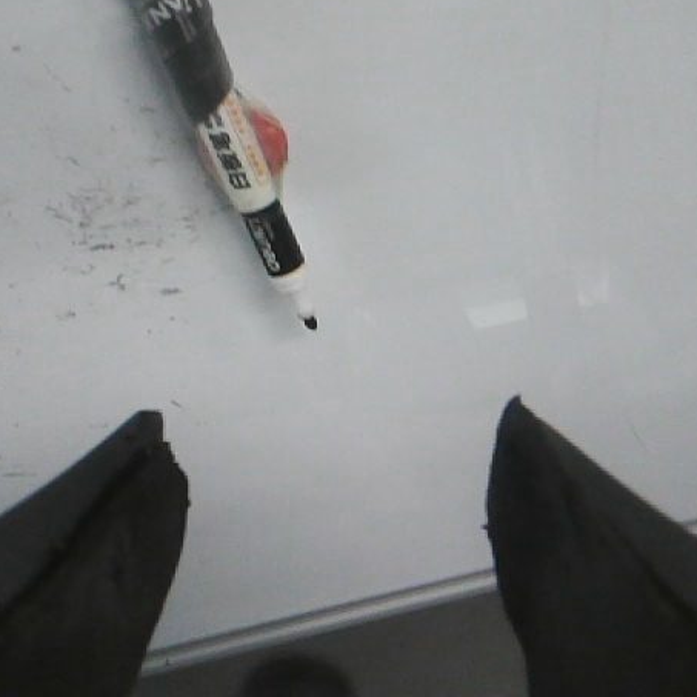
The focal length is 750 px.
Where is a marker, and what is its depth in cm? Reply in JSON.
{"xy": [173, 5], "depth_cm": 21.2}
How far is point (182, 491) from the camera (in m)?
0.118
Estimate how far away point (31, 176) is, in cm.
26.0
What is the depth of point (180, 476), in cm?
11.7
